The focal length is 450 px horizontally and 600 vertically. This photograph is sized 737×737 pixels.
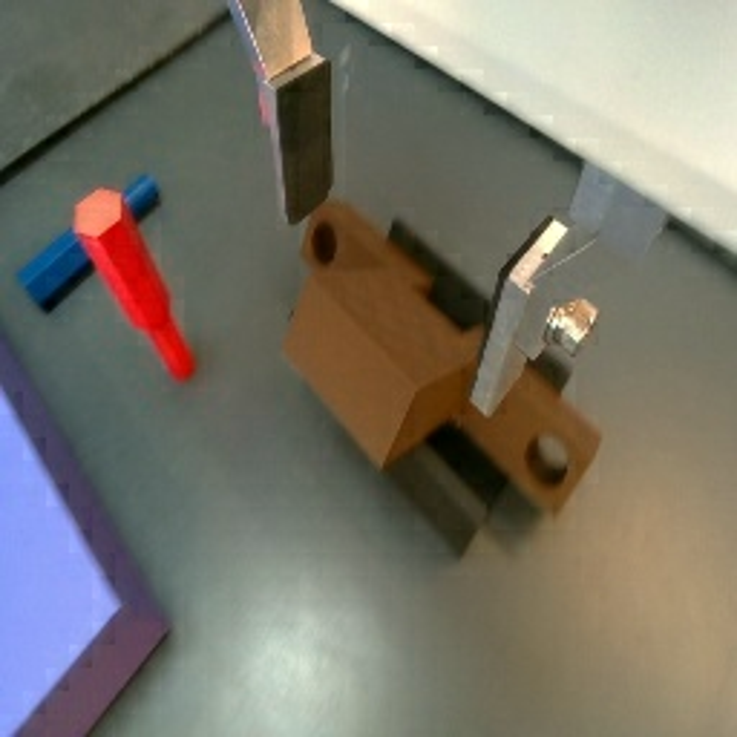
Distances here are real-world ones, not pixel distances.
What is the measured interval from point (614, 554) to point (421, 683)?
0.365 feet

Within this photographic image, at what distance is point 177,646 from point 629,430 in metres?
0.258

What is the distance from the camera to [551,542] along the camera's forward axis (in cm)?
23.4

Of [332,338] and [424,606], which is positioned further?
[424,606]

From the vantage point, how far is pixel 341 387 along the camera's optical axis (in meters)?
0.182

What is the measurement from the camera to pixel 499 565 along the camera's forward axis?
230 millimetres

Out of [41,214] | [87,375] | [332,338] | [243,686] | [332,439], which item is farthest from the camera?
[41,214]

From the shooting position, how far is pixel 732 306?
286mm

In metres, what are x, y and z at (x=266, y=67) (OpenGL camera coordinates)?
(-0.028, 0.069, -0.135)

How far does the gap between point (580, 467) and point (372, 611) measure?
0.365ft

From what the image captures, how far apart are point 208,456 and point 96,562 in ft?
0.264

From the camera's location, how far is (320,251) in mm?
277

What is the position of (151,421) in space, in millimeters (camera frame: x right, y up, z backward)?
(-125, -22, -268)

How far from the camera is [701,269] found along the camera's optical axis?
29.8cm

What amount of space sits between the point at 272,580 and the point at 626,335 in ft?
0.782

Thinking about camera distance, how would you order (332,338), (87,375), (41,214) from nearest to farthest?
(332,338) < (87,375) < (41,214)

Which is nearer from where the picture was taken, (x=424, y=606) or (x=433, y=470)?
(x=433, y=470)

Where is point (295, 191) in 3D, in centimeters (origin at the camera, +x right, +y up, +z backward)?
(-2.2, 4.6, -15.4)

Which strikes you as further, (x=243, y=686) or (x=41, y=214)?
(x=41, y=214)

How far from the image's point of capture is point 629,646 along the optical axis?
21.4 cm

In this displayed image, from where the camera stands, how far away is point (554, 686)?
0.208m

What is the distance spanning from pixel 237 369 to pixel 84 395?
0.095 metres

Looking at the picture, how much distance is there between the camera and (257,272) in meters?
0.309
